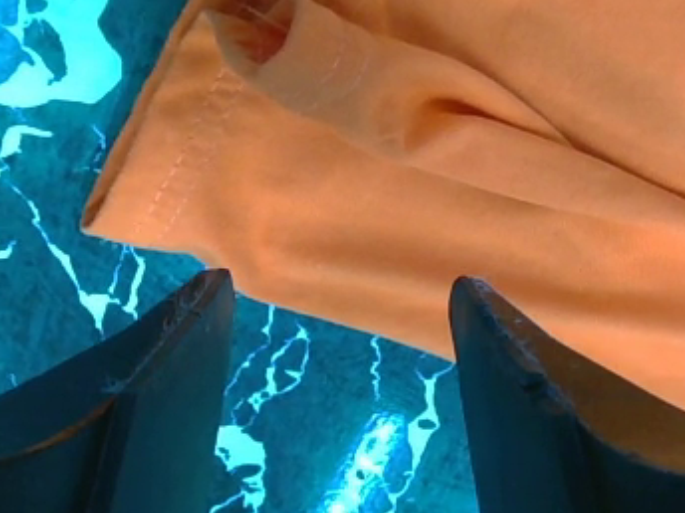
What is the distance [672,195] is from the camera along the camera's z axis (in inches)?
8.38

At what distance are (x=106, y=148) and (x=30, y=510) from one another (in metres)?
0.143

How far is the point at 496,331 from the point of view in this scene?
113 millimetres

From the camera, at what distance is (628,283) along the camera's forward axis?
230mm

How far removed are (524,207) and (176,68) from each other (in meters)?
0.098

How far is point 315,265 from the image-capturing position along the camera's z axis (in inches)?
8.36

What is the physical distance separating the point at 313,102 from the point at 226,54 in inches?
0.76

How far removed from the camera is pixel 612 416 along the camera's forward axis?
0.274ft

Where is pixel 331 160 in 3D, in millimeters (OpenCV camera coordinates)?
(-3, -25, 196)

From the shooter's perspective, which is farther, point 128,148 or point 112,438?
point 128,148

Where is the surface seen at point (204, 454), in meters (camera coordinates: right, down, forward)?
(-0.022, 0.032, 0.128)

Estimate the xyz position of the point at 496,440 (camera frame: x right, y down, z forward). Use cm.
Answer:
(2.1, 2.5, 11.0)

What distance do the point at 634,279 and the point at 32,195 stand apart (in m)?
0.170

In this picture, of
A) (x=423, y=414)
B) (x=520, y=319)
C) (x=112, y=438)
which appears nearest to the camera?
(x=112, y=438)

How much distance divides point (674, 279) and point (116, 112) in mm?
167

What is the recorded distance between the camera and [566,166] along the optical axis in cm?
19.5

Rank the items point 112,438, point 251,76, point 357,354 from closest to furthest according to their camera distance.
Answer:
point 112,438, point 251,76, point 357,354

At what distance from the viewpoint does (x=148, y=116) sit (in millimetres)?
176

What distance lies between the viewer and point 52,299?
0.701 feet

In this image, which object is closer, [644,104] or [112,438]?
[112,438]

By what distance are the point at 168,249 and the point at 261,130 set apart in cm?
3.9

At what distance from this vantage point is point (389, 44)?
0.156 m

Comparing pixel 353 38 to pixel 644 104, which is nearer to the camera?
pixel 353 38
